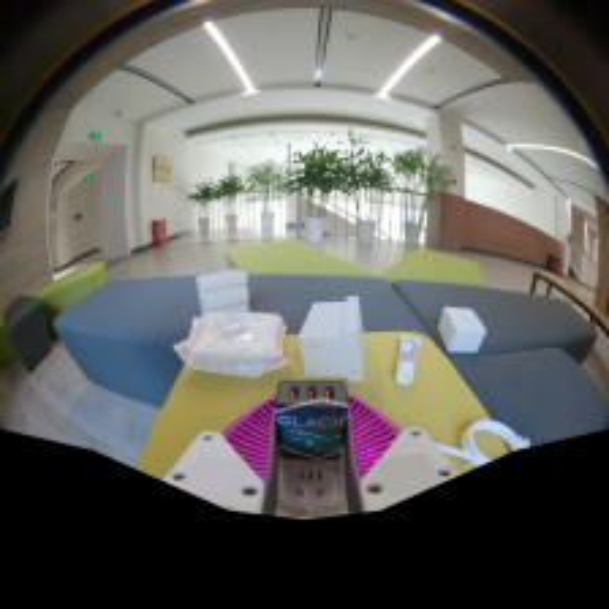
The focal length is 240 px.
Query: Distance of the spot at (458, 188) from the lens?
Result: 354.7 centimetres
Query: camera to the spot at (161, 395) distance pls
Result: 59.6 centimetres
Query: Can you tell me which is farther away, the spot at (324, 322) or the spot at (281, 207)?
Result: the spot at (281, 207)
